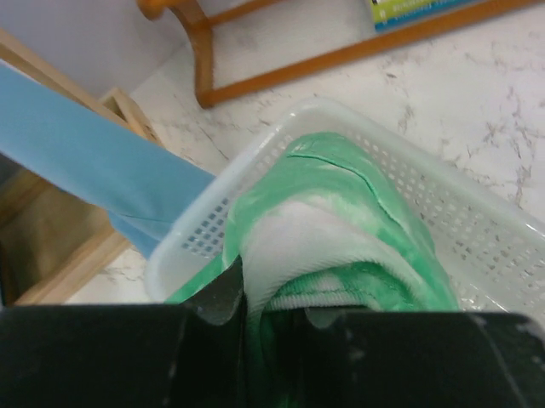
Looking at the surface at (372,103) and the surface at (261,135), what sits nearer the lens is the surface at (261,135).
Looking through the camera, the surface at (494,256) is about 11.0 inches away.
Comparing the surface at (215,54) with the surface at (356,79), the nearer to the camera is the surface at (356,79).
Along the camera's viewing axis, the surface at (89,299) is 18.7 inches out.
